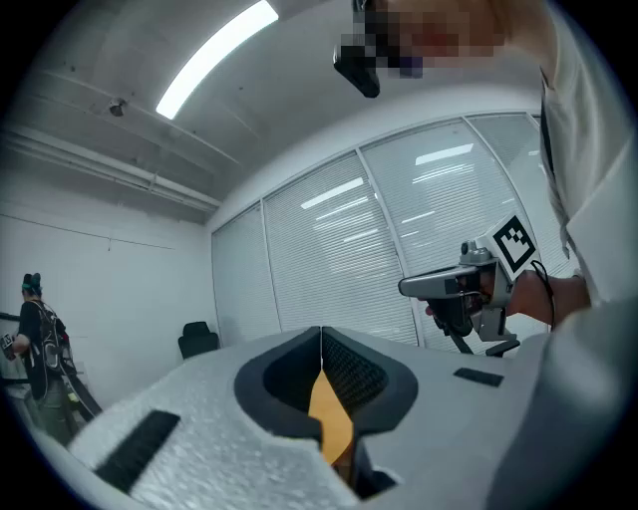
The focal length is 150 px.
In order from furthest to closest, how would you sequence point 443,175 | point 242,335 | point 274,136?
point 274,136 → point 242,335 → point 443,175

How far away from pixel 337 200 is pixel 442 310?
3.793ft

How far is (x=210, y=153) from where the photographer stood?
1.85 metres

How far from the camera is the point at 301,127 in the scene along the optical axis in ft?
5.01

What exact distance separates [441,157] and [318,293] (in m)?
1.48

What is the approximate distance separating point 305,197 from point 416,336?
1434 mm

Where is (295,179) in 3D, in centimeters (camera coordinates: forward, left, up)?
(141.1, 24.0, 74.9)

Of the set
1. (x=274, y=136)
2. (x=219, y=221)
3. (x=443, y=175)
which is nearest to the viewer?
(x=443, y=175)

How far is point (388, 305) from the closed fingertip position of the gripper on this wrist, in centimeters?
101.4

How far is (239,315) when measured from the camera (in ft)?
5.02

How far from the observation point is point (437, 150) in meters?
0.89

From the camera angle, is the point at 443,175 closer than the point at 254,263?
Yes

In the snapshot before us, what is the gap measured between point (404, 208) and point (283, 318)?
1.34 meters

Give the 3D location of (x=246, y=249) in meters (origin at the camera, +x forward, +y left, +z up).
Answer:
(1.593, 0.816, 0.053)

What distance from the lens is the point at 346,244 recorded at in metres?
1.14

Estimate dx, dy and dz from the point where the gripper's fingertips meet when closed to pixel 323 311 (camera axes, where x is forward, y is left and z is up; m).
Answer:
(1.036, -0.024, -0.399)

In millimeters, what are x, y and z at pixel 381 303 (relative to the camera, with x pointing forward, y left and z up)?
(980, -431, -343)

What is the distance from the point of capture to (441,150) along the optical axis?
0.87 meters

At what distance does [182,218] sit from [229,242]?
1020 millimetres

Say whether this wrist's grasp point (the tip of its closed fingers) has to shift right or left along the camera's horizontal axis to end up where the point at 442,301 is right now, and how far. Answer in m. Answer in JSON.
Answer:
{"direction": "right", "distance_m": 0.179}

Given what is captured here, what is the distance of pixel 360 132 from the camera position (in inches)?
47.30

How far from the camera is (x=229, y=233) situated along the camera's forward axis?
70.18 inches

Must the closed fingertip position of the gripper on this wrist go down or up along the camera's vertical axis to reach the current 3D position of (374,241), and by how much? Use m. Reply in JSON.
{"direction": "up", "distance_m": 0.146}

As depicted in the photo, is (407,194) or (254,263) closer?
(407,194)

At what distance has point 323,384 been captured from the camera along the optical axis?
71.8cm

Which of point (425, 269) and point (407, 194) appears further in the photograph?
point (407, 194)

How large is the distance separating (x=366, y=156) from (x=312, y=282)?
117.8cm
